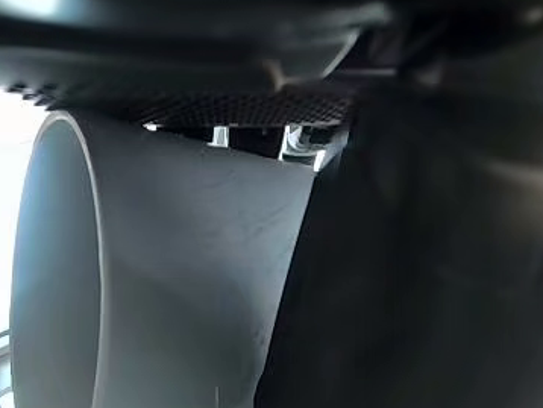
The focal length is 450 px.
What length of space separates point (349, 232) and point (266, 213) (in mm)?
34

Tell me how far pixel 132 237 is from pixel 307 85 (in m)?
0.036

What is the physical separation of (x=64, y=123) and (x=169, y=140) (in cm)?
2.7

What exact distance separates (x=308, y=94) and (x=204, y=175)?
0.028 m

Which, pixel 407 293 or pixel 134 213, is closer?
pixel 407 293

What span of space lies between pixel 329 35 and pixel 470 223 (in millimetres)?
25

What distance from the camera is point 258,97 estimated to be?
6.9 cm

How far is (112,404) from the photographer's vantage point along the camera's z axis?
69mm

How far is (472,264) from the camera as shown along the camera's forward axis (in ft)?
0.167

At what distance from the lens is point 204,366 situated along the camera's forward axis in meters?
0.077

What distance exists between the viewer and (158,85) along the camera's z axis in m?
0.062

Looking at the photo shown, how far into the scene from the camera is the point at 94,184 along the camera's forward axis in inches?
2.88

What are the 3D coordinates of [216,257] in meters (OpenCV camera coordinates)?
(-0.010, 0.009, 0.081)

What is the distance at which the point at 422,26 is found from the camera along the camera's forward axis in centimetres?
5.3

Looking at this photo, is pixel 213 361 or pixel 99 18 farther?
pixel 213 361

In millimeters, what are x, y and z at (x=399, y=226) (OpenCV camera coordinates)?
(14, 3, 54)

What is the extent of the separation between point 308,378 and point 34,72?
54 mm

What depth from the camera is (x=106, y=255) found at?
0.229 ft

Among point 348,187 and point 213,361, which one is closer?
point 348,187

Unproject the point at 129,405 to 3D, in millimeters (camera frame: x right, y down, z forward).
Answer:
(-23, 33, 71)

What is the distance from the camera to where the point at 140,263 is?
0.072 m
